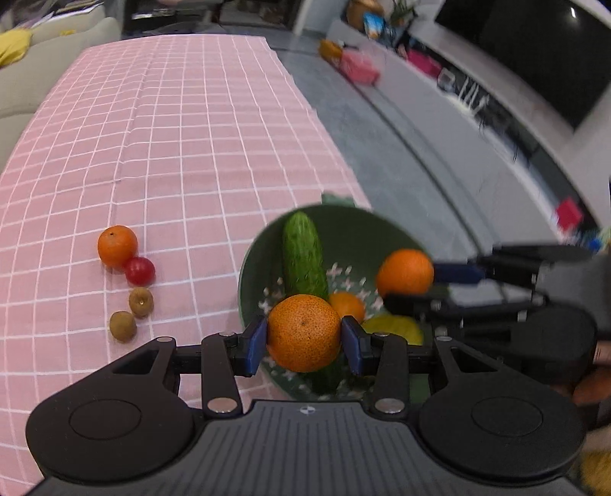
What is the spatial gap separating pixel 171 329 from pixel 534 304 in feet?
0.896

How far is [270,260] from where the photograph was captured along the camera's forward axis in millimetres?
246

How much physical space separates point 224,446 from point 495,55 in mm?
1856

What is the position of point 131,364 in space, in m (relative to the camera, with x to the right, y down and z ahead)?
(-0.056, 0.035, 0.073)

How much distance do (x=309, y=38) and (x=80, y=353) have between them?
119.68 inches

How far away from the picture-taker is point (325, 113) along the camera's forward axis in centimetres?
134.7

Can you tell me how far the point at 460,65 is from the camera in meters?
1.348

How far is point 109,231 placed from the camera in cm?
22.5

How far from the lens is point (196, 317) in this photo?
246 mm

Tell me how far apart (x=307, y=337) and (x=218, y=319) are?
145 mm

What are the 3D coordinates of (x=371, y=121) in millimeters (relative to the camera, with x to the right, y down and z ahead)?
(359, -745, 1451)

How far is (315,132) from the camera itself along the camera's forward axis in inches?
18.42

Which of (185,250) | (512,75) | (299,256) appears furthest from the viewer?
(512,75)

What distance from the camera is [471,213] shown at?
1.259 m

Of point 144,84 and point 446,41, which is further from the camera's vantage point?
point 446,41

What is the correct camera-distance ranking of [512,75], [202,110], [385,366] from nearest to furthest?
[385,366], [202,110], [512,75]

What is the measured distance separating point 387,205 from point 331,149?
2.205ft

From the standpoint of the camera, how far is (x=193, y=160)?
0.352m

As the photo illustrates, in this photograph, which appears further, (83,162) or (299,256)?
(83,162)

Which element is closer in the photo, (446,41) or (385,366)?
(385,366)

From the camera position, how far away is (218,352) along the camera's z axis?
0.289ft

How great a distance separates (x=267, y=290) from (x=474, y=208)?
139.5cm

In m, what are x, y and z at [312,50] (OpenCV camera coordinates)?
(0.048, -1.759, 2.005)
